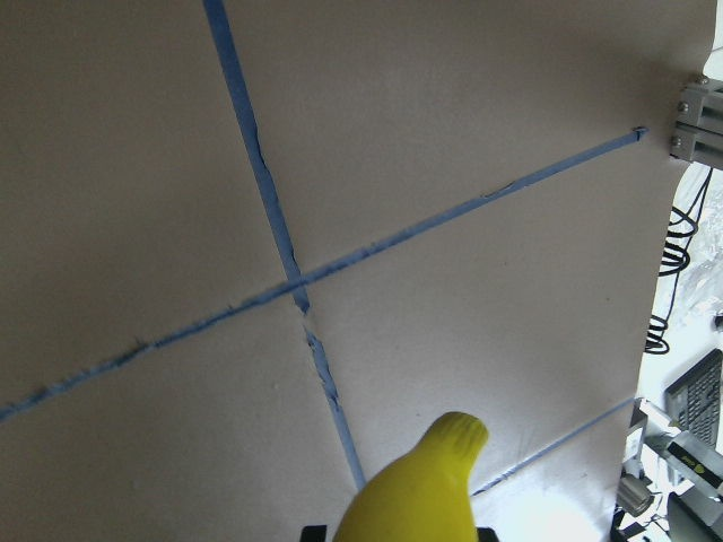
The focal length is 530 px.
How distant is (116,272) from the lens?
0.312 meters

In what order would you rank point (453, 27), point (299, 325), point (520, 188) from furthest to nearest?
point (520, 188), point (299, 325), point (453, 27)

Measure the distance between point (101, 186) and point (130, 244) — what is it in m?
0.038

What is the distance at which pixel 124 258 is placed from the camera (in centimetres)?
31.0

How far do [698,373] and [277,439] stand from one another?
920mm

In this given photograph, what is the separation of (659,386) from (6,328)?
1027 millimetres

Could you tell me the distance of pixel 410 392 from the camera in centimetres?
49.4

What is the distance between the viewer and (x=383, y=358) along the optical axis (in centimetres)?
45.5

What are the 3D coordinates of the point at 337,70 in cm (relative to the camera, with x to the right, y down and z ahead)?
(-1.5, -12.2, 31.5)

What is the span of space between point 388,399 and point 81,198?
0.307 m

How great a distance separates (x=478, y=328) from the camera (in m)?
0.494

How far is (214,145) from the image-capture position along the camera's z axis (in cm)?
30.3

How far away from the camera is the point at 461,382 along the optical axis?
0.523 meters

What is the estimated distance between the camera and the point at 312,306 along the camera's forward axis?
1.287 feet

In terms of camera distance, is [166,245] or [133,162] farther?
[166,245]

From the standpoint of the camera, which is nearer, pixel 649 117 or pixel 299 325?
pixel 299 325

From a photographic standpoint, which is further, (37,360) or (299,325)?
(299,325)

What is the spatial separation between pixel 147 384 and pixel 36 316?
0.086 meters

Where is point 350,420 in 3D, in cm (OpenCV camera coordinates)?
(-1.0, 13.2, 47.4)

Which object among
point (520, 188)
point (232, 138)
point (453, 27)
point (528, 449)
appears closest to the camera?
point (232, 138)

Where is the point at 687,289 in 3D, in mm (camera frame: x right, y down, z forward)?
(522, 25, 842)

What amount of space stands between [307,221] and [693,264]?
709mm

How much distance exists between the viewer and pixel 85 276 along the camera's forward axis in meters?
0.305
